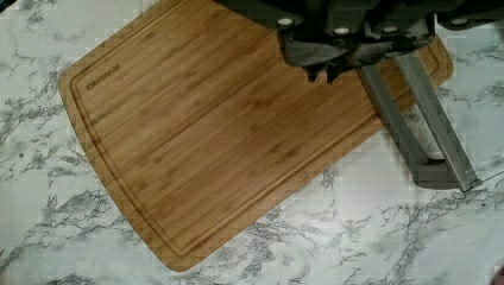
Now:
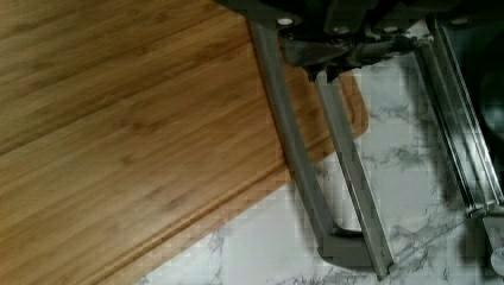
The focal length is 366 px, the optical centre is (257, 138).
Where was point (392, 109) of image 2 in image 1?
[482, 51]
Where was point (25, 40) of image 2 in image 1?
[179, 59]
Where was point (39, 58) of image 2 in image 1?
[190, 69]
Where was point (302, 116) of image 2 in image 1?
[388, 73]
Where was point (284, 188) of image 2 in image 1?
[380, 131]
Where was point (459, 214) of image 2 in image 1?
out of view
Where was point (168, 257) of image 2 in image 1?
[293, 190]
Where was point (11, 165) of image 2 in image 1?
[184, 140]
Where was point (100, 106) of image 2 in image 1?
[231, 93]
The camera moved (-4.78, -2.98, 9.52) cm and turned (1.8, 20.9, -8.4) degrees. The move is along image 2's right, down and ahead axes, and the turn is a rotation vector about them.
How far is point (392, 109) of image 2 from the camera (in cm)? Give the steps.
In image 1: (482, 51)
Lens distortion: small
Corrected for the turn = (482, 51) rotated by (-1.8, -20.9, 8.4) degrees = (333, 94)
Disparity in x = 333 - 392 = -59 px
Pixels from centre = 333 - 257 = 76 px
Depth = (focal length · move right - pixels from centre · move ahead) / disparity = (366 · (-4.78) - 76 · 9.52) / (-59) = (-1749.48 - 723.52) / (-59) = -2473 / (-59) = 41.9 cm
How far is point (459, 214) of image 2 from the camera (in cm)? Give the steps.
In image 1: out of view, so can't triangulate
Estimated depth ≈ 41.0 cm
